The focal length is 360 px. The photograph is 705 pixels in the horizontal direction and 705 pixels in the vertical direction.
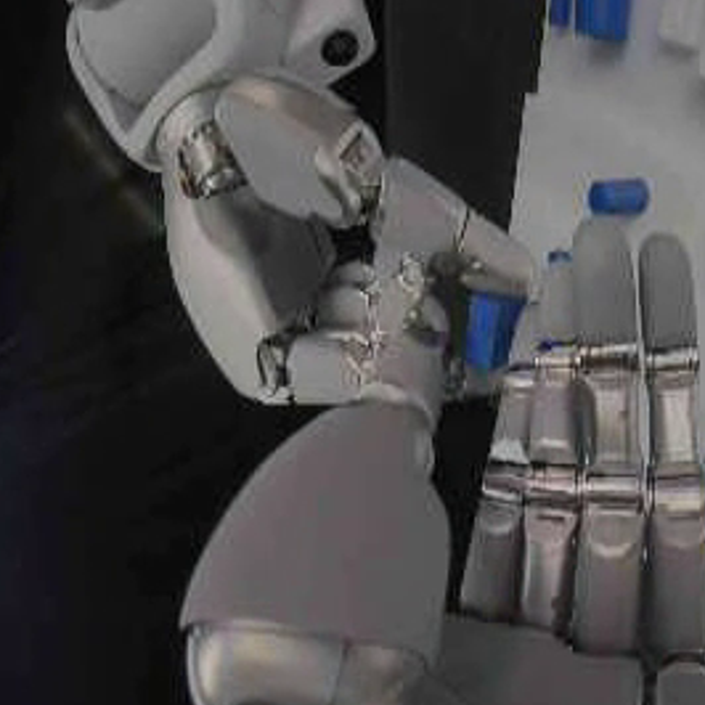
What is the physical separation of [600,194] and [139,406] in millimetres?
1190

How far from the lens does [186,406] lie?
0.987 m

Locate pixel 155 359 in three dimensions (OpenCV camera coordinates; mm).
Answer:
(-668, 1, 1162)

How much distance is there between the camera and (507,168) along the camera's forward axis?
0.944 feet

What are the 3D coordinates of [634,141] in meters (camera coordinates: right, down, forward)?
(0.151, -0.104, 0.153)

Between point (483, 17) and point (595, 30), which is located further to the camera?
point (483, 17)

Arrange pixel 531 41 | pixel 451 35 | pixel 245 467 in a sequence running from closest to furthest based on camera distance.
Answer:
pixel 531 41
pixel 451 35
pixel 245 467

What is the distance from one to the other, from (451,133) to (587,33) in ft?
0.771

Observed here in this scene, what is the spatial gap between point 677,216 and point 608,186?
1.58 inches

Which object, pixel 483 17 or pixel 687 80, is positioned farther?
pixel 483 17

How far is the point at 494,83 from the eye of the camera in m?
0.276

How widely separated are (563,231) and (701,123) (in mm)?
112

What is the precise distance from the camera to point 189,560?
0.694 meters

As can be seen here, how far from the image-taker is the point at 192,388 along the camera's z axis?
3.377ft

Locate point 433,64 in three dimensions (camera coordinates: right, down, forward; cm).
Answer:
(7.7, -27.1, 37.4)

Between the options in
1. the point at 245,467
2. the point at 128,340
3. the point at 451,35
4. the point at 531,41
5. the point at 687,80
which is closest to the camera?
the point at 687,80

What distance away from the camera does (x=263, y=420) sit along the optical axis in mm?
897

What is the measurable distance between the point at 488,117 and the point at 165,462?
36.35 inches

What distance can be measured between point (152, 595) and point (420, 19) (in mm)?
912

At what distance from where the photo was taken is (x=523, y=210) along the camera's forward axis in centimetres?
25.5

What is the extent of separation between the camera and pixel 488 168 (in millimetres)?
317

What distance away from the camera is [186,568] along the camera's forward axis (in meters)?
0.684

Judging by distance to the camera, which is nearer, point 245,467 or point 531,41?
point 531,41
